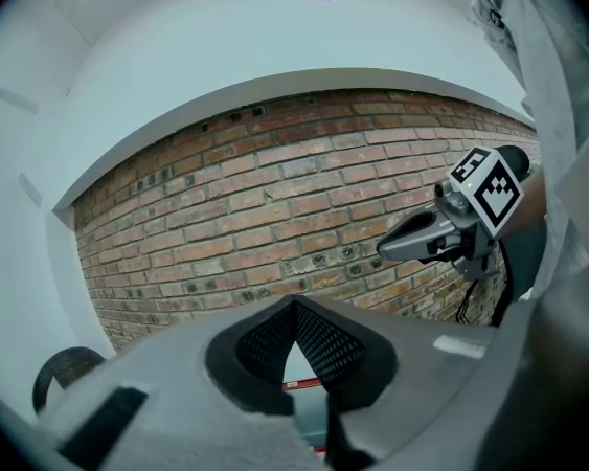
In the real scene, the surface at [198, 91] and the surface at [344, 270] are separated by 26.5in, point to point.
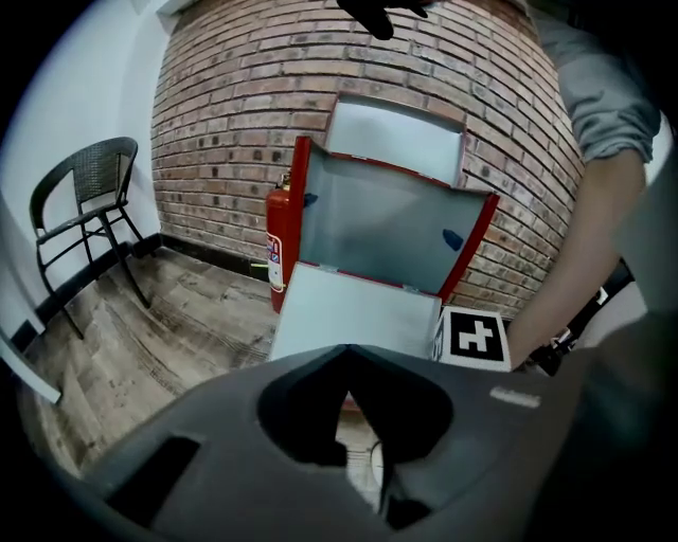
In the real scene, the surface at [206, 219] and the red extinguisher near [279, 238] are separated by 20.3in, point to point.
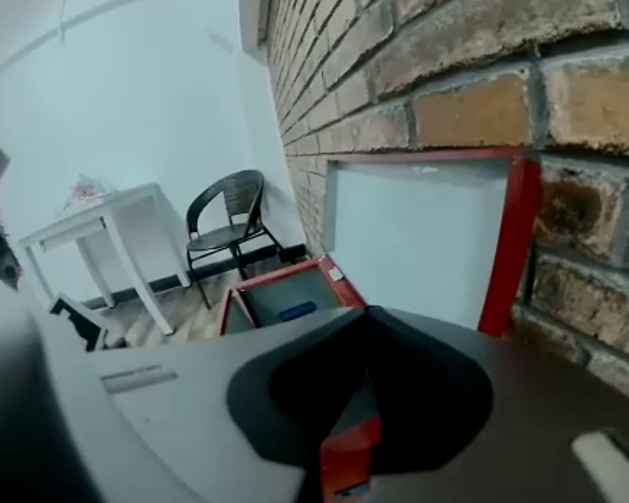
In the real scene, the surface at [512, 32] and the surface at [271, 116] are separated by 55.4in, point to point.
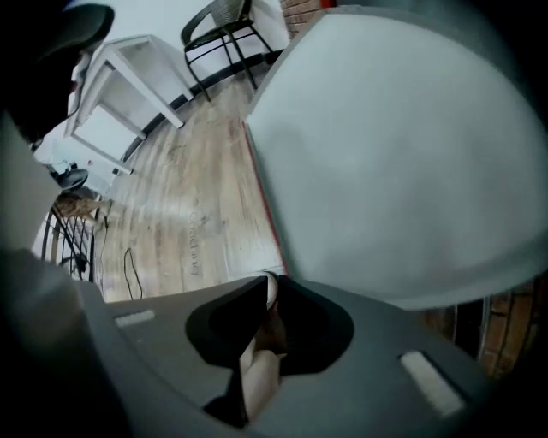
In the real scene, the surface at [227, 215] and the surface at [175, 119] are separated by 33.1in, point to point.
